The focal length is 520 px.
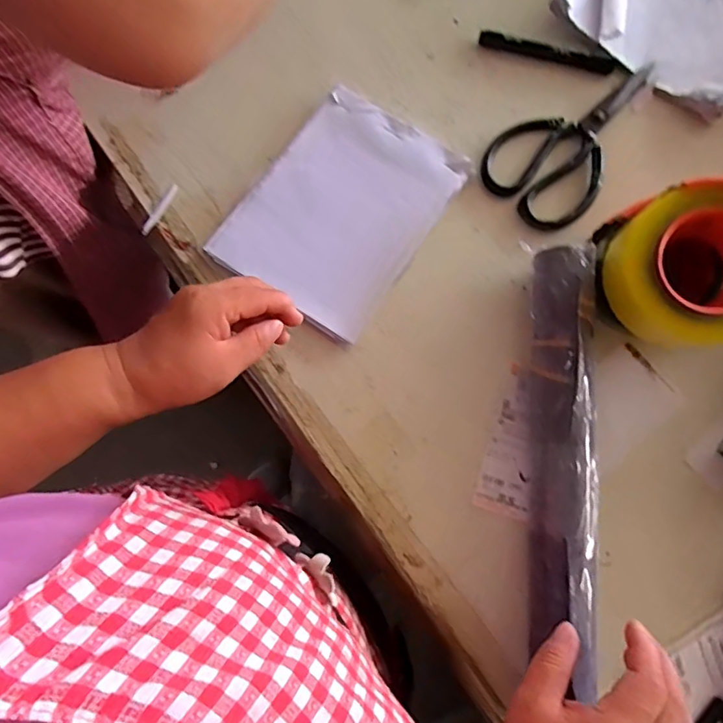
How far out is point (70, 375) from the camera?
0.32 metres

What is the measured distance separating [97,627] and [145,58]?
27.3 centimetres

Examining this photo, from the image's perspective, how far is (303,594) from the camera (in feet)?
0.89

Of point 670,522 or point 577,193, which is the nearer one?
point 670,522

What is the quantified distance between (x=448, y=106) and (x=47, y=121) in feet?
1.18

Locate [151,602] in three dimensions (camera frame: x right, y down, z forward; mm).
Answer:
(-84, 97, 210)

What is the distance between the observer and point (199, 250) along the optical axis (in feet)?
1.57

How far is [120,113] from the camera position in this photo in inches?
19.98

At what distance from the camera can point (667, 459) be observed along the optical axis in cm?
45.1

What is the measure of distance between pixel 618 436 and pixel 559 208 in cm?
21.6

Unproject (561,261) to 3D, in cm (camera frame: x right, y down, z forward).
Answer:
(16.9, -8.5, 44.1)

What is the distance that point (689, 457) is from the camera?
17.76 inches

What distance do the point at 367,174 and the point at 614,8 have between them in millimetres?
306

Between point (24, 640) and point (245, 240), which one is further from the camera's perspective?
point (245, 240)

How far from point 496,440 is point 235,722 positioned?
0.31 metres

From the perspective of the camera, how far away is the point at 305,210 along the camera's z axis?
1.602 feet

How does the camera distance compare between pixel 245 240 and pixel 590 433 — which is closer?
pixel 590 433

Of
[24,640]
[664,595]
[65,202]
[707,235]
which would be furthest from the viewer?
[65,202]

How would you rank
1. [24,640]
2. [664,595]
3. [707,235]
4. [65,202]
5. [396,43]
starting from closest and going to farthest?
[24,640], [707,235], [664,595], [65,202], [396,43]

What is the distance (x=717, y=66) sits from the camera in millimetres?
516

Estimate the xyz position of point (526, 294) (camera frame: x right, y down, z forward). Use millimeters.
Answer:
(152, -62, 481)

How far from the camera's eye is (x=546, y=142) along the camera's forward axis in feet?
1.65

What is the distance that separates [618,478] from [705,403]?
10.4 cm
